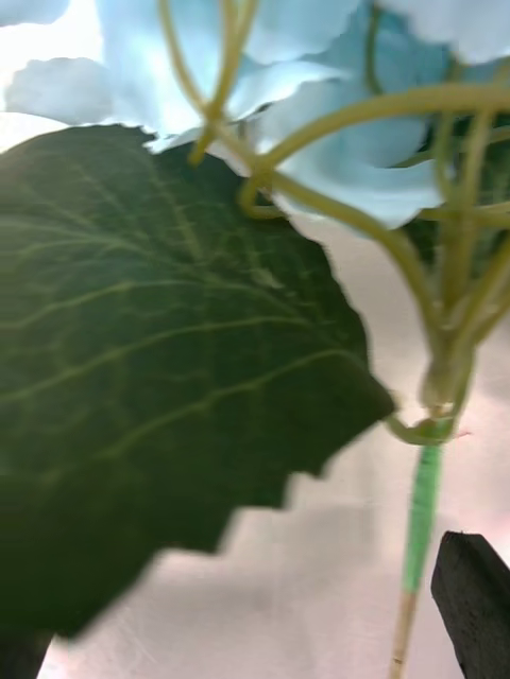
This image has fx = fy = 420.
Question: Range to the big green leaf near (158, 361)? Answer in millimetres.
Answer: Estimated at 35 millimetres.

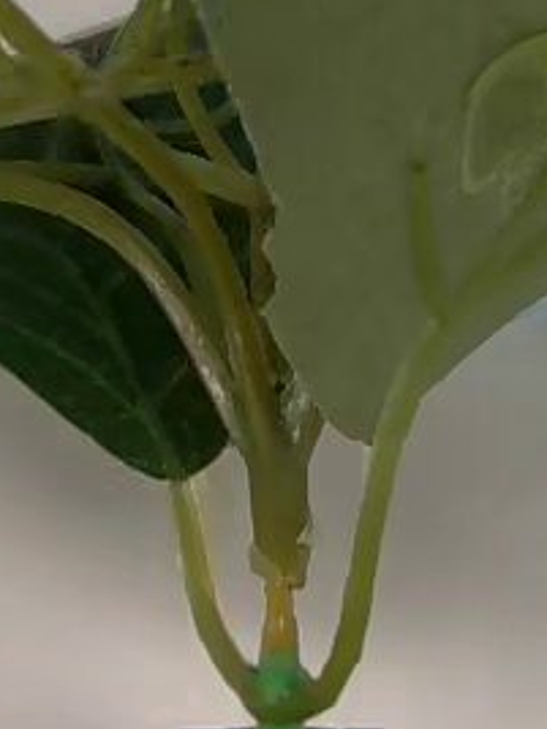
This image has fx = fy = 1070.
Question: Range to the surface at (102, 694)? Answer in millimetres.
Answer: Estimated at 157 millimetres.

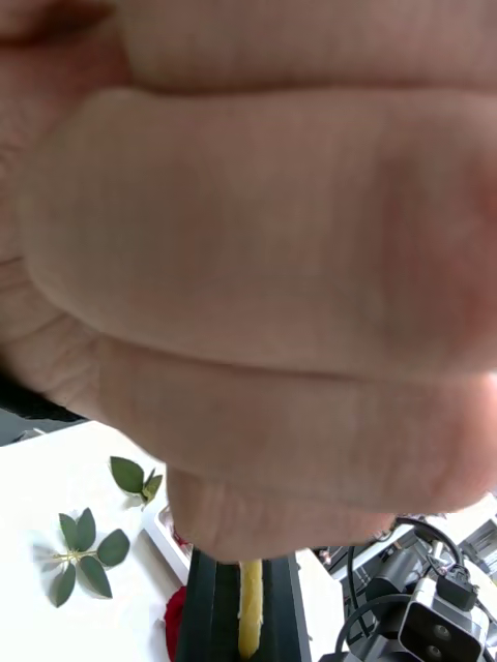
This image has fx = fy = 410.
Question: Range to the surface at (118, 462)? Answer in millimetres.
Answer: Estimated at 661 millimetres.

